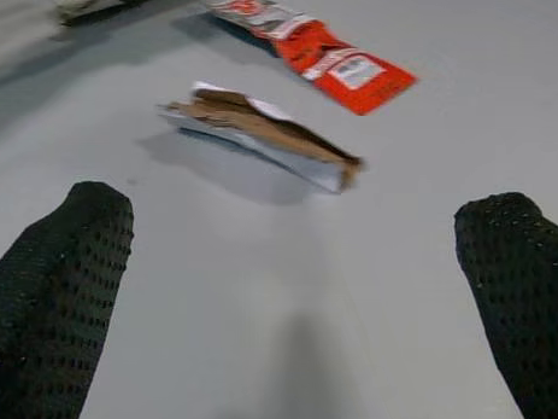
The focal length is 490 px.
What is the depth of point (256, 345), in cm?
16.6
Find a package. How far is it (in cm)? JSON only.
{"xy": [224, 114], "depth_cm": 23.4}
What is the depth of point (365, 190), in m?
0.219
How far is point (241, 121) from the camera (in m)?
0.229
